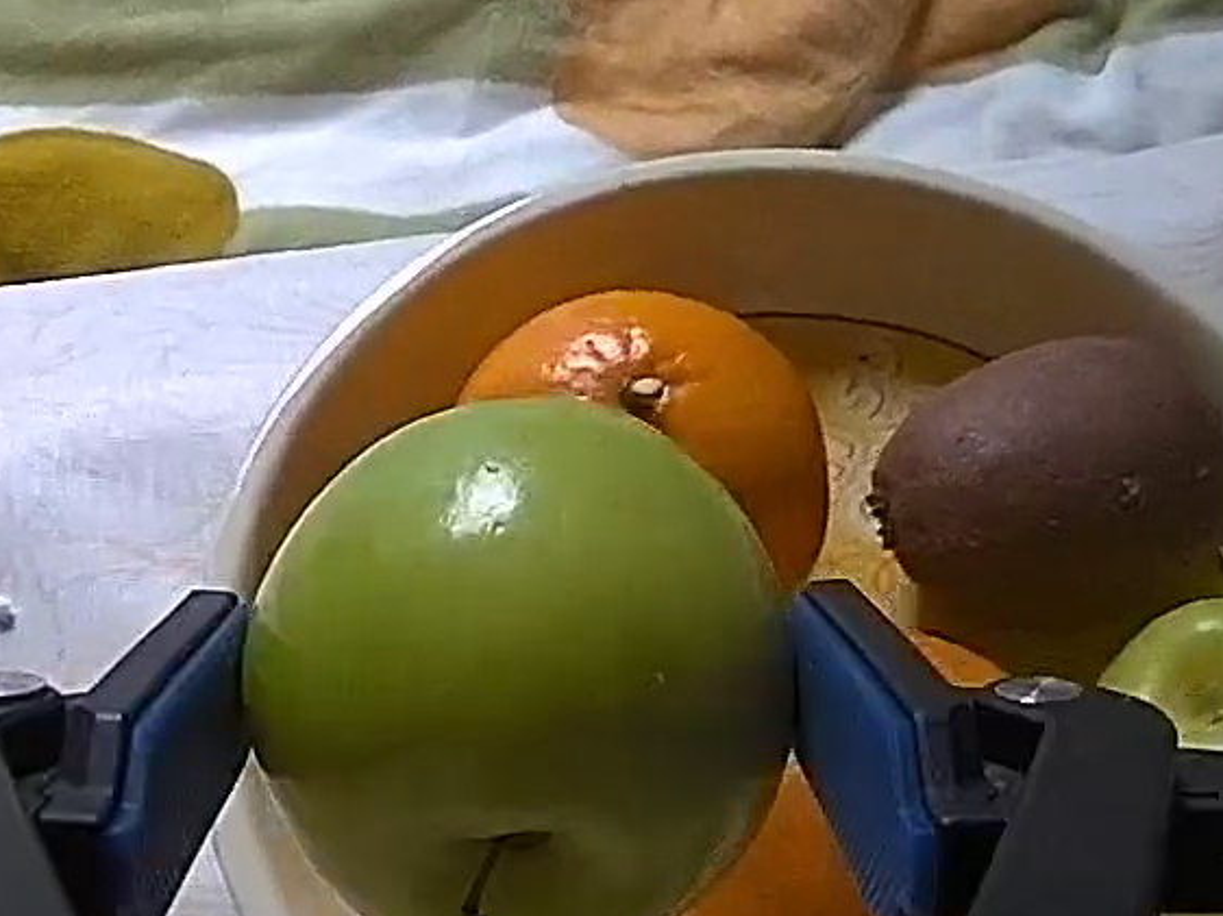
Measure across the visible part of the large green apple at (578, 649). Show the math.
True size ~ 4.6 cm
Endpoints: (287, 821), (758, 544)
Size in the image = sqrt((758 - 287)**2 + (821 - 544)**2) = 546 px
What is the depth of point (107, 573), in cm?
27.6
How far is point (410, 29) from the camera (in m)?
0.601
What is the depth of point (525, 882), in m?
0.127
